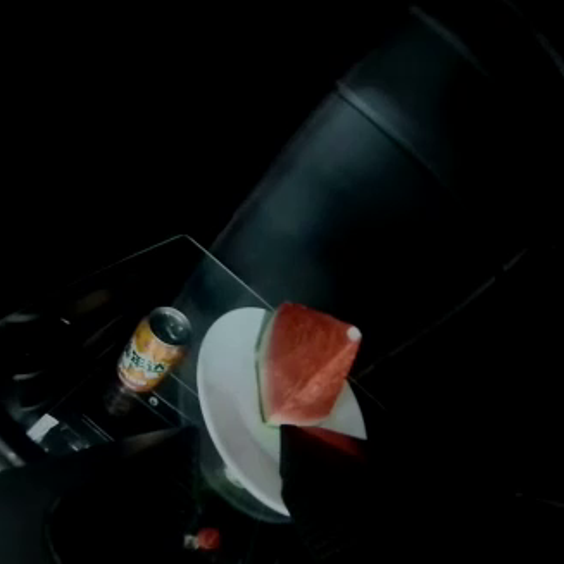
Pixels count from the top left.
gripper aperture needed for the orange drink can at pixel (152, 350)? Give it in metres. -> 0.059 metres
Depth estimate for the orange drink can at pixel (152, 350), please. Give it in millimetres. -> 277 millimetres
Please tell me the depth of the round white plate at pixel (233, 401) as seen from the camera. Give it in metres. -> 0.145 metres
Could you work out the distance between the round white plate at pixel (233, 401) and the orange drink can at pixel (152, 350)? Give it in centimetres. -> 16.4 centimetres
